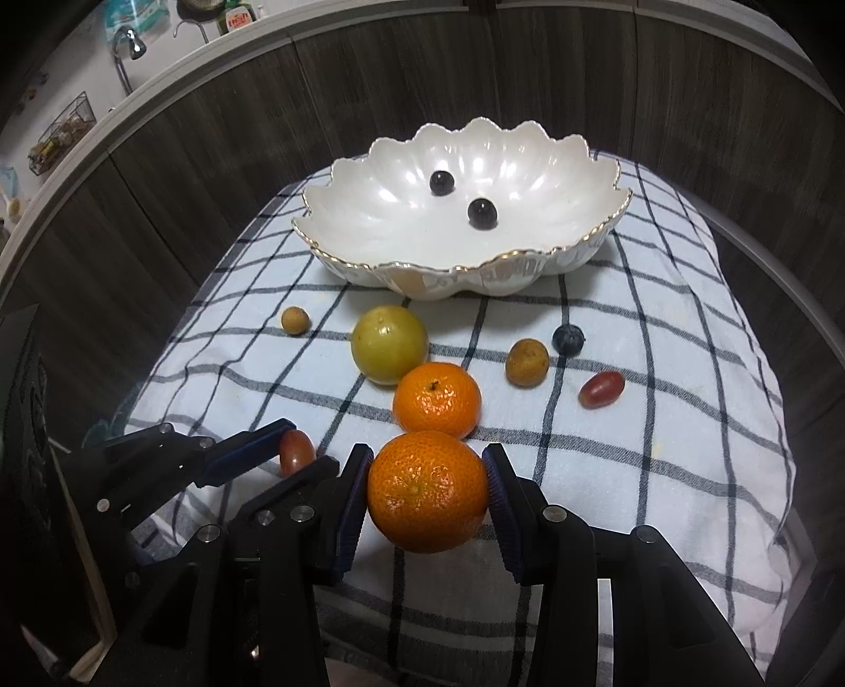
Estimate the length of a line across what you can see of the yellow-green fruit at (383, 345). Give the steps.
Real size ≈ 4.6 cm
Endpoints: (358, 367), (417, 318)
Size in pixels = √((417 − 358)² + (367 − 318)²) = 77 px
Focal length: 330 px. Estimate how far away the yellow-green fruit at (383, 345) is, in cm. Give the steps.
Depth = focal length × real size ÷ size in pixels = 330 × 4.6 ÷ 77 = 19.7 cm
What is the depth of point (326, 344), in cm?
23.8
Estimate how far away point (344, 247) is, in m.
0.266
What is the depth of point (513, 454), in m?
0.167
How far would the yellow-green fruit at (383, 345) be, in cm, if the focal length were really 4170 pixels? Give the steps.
Depth = focal length × real size ÷ size in pixels = 4170 × 4.6 ÷ 77 = 249.1 cm
